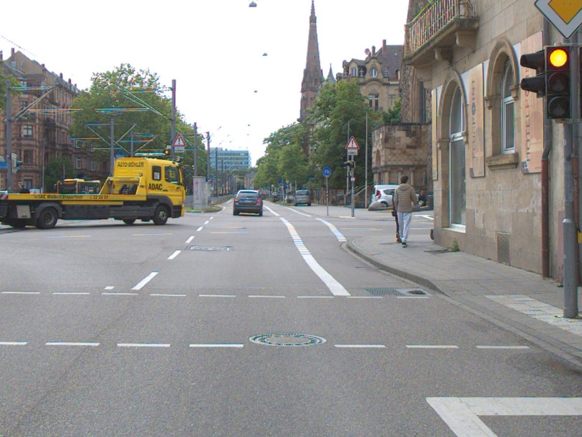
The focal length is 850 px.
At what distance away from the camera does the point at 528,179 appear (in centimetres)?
1478

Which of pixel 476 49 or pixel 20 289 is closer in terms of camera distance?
pixel 20 289

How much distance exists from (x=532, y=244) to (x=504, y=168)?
6.52 feet

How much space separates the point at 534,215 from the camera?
570 inches

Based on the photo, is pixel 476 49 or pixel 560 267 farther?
pixel 476 49

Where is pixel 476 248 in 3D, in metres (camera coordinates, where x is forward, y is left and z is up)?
(18.30, -3.95, -0.60)

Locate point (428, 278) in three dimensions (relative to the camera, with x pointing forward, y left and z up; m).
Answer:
(14.04, -2.25, -0.94)

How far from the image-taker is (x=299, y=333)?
8876mm

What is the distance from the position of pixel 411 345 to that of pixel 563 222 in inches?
227

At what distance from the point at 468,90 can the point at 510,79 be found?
1720 millimetres

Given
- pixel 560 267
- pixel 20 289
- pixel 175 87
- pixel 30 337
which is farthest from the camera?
pixel 175 87

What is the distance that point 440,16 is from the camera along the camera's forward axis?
19.1 metres

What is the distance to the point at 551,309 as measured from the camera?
1081 centimetres

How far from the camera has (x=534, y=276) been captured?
1383 centimetres

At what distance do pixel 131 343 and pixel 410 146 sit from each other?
65745 mm

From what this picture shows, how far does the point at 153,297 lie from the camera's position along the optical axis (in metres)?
11.7

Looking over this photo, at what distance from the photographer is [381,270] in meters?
17.5

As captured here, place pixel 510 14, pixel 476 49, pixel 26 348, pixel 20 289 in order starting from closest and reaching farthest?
pixel 26 348, pixel 20 289, pixel 510 14, pixel 476 49

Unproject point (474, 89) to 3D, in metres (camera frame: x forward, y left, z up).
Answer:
(17.98, -3.88, 2.60)

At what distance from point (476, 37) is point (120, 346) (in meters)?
12.2

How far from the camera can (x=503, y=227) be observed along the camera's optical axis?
16.3m

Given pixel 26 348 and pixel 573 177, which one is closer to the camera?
pixel 26 348

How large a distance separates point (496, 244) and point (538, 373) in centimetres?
993
